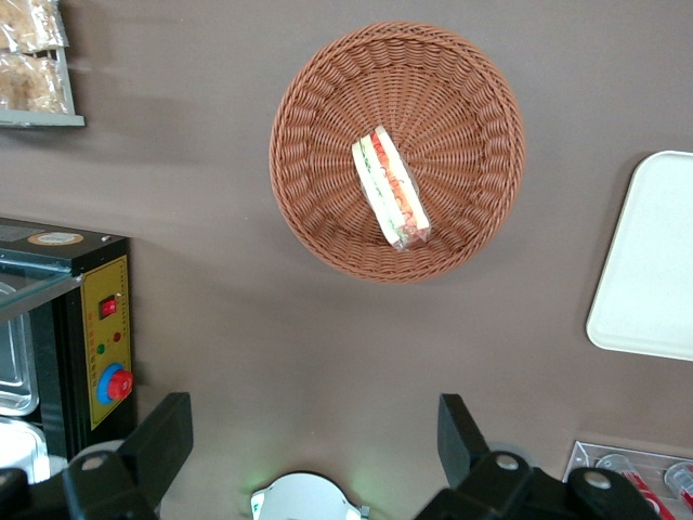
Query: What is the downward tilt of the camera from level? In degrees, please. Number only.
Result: 73
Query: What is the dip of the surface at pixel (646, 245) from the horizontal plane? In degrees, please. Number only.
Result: 1
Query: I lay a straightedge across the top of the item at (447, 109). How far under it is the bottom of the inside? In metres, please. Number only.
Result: 0.046
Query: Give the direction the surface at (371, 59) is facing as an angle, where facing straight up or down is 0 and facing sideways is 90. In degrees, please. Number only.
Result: 44
